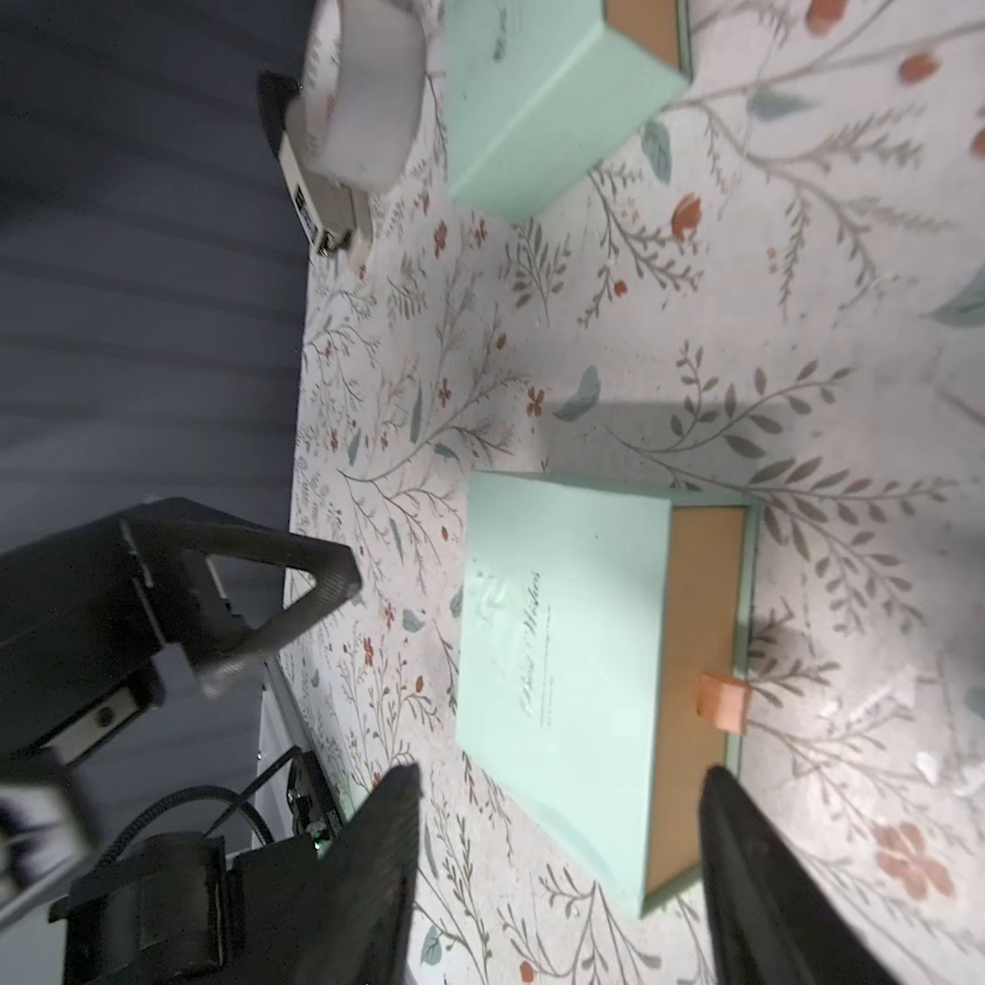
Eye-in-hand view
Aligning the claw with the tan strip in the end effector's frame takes 1.3 inches to the right and 0.1 inches up.
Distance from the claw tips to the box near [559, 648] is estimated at 2.2 inches.
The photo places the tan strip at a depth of 5.3 inches.
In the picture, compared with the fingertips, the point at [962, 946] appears lower.
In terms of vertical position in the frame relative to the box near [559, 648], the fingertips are further down.
